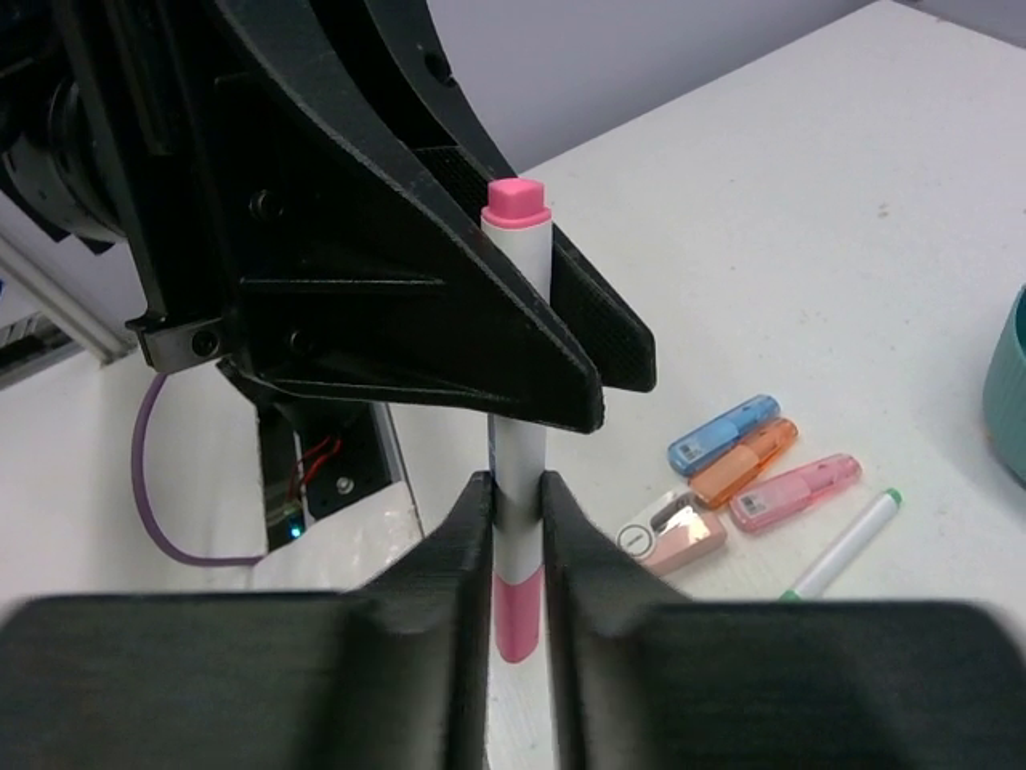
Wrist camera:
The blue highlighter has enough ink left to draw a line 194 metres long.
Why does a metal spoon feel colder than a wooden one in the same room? Metal conducts heat away from your hand faster than wood does.
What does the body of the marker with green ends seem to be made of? Plastic, it seems.
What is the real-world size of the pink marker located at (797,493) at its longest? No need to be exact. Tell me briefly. I'd put the pink marker located at (797,493) at 86 millimeters.
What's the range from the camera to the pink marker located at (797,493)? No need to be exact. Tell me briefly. I'd estimate 395 millimeters.
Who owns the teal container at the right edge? Can't tell from the photo.
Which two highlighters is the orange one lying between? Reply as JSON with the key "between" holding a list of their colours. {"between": ["blue", "pink"]}
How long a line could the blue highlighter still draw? It could still draw a line 194 metres long.
